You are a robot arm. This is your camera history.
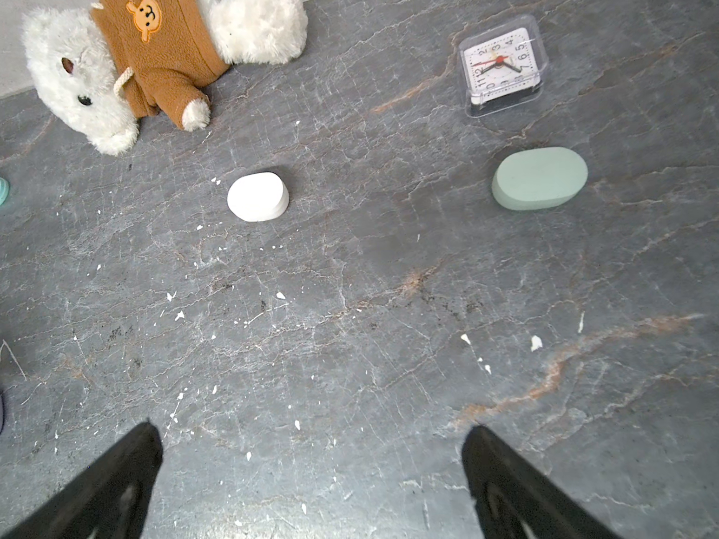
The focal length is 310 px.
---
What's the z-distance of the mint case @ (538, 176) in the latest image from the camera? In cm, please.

The depth is 23.6 cm.

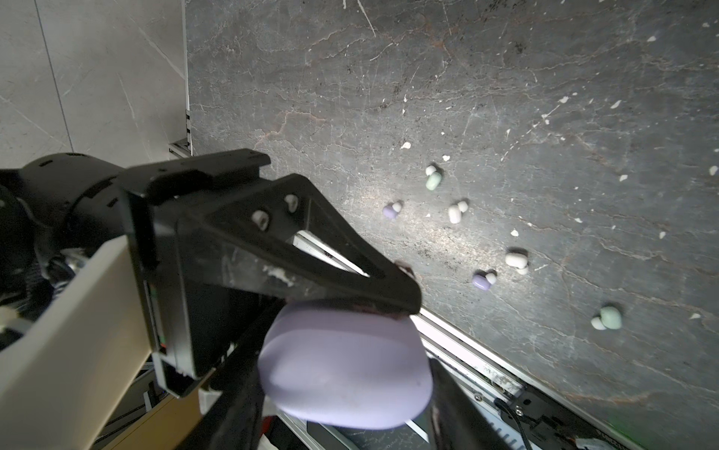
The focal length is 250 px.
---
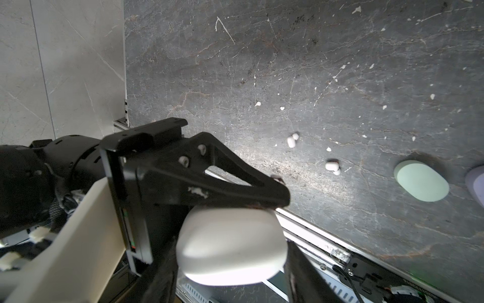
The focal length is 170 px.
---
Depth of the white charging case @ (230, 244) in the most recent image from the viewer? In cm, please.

The depth is 8.4 cm.

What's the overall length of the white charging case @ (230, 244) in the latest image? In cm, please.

It comes to about 5.8 cm.

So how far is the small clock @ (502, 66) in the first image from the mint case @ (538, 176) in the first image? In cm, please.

Close to 10.1 cm.

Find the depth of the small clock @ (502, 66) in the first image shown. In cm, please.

Somewhere near 26.7 cm.

